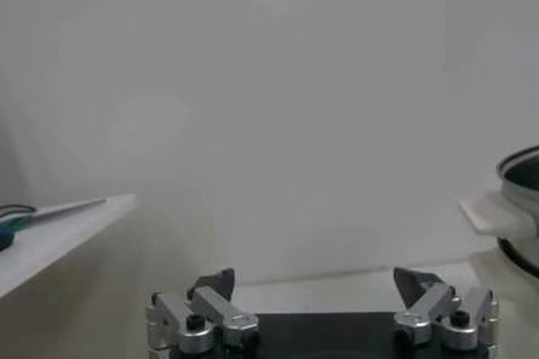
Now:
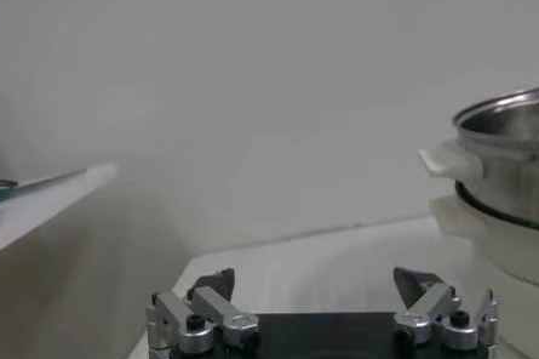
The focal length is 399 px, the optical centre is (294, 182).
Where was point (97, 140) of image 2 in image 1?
[118, 167]
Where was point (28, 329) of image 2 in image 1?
[35, 357]
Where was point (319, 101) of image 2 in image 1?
[346, 137]
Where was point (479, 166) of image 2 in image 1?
[531, 227]
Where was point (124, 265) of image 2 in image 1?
[137, 295]
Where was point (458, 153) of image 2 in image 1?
[506, 209]
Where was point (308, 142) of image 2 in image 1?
[333, 179]
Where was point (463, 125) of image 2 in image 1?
[508, 175]
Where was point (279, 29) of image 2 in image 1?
[308, 64]
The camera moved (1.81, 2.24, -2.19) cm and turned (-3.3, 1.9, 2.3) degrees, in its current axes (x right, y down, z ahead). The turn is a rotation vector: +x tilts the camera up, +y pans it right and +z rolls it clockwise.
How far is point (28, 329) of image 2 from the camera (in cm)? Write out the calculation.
Match in image 1: (35, 357)
Lens distortion: small
Corrected for the turn = (35, 357) rotated by (3.3, -1.9, -2.3) degrees = (29, 344)
Disparity in y = 344 - 329 = 15 px
Pixels from centre = 344 - 182 = 162 px
Depth = (focal length * move down - pixels from centre * move ahead) / disparity = (399 * 2.24 - 162 * (-2.19)) / 15 = (893.76 - (-354.78)) / 15 = 1248.54 / 15 = 83.2 cm
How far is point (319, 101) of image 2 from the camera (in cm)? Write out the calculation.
Match in image 1: (346, 137)
Lens distortion: small
Corrected for the turn = (346, 137) rotated by (3.3, -1.9, -2.3) degrees = (331, 112)
Disparity in x = 331 - 319 = 12 px
Pixels from centre = 331 - 294 = 37 px
Depth = (focal length * move right - pixels from centre * move ahead) / disparity = (399 * 1.81 - 37 * (-2.19)) / 12 = (722.19 - (-81.03)) / 12 = 803.22 / 12 = 66.9 cm
